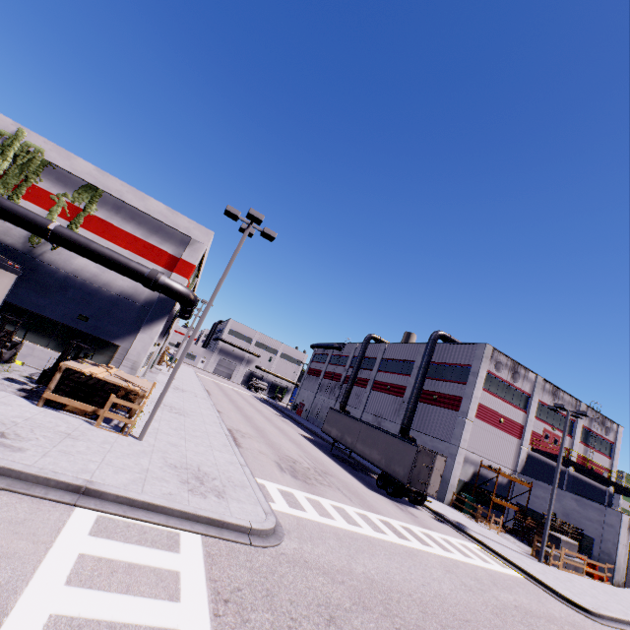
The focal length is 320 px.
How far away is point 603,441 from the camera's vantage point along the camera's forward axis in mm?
37094

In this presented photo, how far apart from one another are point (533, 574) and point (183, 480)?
60.3 feet

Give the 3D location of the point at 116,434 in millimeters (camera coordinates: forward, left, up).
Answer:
(11375, 7163, -4319)

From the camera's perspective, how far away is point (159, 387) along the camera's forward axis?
2542 centimetres

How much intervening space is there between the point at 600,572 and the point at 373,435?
59.7 feet

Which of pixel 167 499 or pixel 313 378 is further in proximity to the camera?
pixel 313 378

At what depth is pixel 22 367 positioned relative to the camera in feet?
50.3

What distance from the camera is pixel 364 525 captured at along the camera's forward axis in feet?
45.2

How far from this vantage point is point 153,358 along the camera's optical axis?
27.9 m

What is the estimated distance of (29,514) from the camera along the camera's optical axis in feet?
20.1

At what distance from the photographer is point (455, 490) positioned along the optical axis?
1078 inches

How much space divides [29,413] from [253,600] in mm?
9046

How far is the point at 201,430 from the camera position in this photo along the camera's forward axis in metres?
17.1

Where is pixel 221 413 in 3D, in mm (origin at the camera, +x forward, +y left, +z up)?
(26938, 7955, -8460)

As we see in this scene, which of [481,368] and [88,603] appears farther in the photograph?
[481,368]

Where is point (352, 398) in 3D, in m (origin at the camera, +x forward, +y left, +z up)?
(46.44, -5.59, -12.26)

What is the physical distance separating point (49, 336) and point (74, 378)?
7.19 meters

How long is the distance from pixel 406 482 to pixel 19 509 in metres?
20.7

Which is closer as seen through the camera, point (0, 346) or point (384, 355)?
point (0, 346)

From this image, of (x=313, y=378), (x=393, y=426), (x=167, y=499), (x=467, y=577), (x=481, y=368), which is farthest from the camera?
(x=313, y=378)

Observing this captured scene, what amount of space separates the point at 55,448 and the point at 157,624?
5922 millimetres

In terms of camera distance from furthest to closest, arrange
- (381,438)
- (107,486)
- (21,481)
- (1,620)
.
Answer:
(381,438) > (107,486) > (21,481) > (1,620)

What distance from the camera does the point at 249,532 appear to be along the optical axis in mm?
8695
